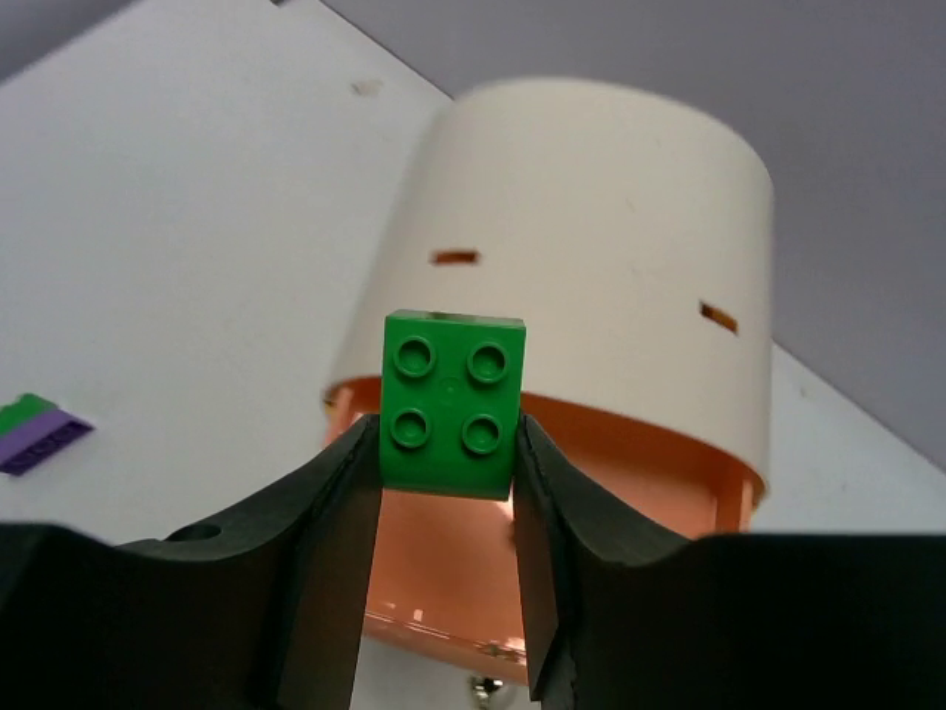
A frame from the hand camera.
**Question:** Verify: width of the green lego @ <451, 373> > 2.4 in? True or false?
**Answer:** false

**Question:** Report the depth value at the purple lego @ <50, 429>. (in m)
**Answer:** about 0.427 m

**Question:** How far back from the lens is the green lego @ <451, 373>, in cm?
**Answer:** about 13.0 cm

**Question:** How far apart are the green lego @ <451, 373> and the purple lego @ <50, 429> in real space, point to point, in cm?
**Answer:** about 43.2 cm

